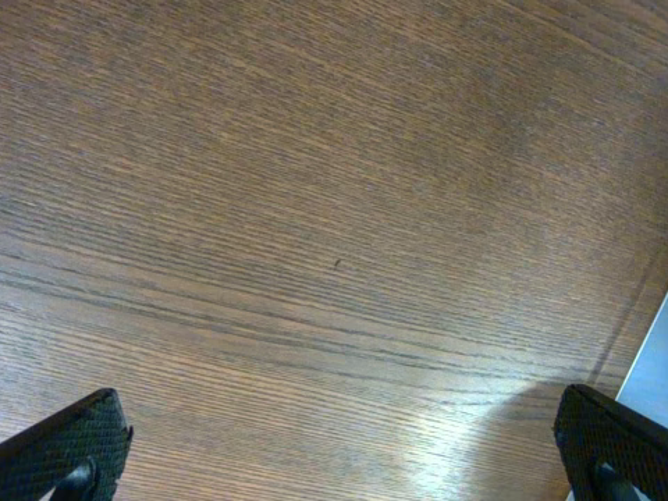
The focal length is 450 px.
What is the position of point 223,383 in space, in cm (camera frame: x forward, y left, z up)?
(20.0, 4.9, -5.8)

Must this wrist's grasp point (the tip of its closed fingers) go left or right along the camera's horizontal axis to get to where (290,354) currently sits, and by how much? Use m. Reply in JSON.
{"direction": "left", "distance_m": 0.021}

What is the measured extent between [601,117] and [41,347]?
25.6 cm

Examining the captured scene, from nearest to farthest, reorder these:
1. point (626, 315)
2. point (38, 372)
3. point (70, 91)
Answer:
point (70, 91) → point (38, 372) → point (626, 315)

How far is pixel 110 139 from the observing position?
17.3 cm

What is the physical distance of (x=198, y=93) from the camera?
0.172 metres

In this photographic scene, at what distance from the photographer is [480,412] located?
219 mm

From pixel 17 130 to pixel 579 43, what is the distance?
0.223 m

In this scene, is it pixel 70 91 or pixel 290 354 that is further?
pixel 290 354

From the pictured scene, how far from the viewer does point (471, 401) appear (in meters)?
0.217

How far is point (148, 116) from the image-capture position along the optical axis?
0.172 meters

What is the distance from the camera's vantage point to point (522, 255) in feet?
0.664

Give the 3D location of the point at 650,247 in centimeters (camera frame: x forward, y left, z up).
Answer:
(20.9, -15.1, 0.2)

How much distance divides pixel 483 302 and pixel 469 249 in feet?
0.087

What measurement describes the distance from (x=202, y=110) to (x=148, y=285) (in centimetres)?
7.4

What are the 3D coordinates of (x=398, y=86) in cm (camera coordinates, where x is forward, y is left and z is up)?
(18.0, -2.6, 6.5)

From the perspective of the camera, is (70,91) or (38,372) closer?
(70,91)

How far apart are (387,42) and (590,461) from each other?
0.155 meters

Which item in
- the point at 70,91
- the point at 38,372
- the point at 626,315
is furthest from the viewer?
the point at 626,315

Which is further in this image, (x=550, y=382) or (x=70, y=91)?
(x=550, y=382)

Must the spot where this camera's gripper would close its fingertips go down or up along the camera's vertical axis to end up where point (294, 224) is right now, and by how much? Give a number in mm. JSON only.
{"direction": "up", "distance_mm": 45}

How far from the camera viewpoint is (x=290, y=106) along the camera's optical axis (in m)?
0.177

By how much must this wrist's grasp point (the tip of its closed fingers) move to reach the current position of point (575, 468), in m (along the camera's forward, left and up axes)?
(-0.007, -0.047, -0.010)

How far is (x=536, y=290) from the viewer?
20.7 centimetres

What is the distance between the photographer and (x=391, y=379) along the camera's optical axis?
0.685 ft

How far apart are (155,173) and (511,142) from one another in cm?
14.6

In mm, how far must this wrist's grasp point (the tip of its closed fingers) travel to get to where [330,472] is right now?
142
